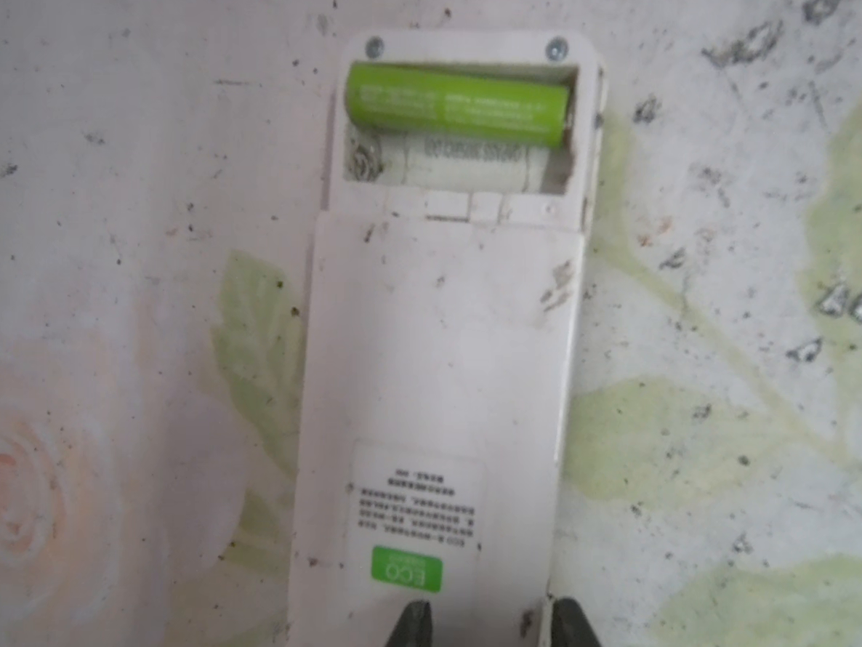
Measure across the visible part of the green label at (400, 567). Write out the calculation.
True size ≈ 1.5 cm
Edge pixels: (371, 562), (441, 576)
Apparent size = √((441 - 371)² + (576 - 562)²) = 71 px
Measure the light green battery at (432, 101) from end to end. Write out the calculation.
True size ≈ 4.4 cm
Edge pixels: (346, 92), (565, 116)
Apparent size = √((565 - 346)² + (116 - 92)²) = 220 px
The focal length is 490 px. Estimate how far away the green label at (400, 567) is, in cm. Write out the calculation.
Depth = focal length × true size / apparent size = 490 × 1.5 / 71 = 10.4 cm
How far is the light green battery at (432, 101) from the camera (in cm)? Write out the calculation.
Depth = focal length × true size / apparent size = 490 × 4.4 / 220 = 9.8 cm
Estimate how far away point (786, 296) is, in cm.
9.8
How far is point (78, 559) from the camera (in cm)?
13.7
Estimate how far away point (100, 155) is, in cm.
13.2
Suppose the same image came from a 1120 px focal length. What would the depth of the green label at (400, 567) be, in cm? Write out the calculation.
Depth = focal length × true size / apparent size = 1120 × 1.5 / 71 = 23.7 cm
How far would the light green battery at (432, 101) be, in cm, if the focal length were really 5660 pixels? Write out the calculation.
Depth = focal length × true size / apparent size = 5660 × 4.4 / 220 = 113.2 cm
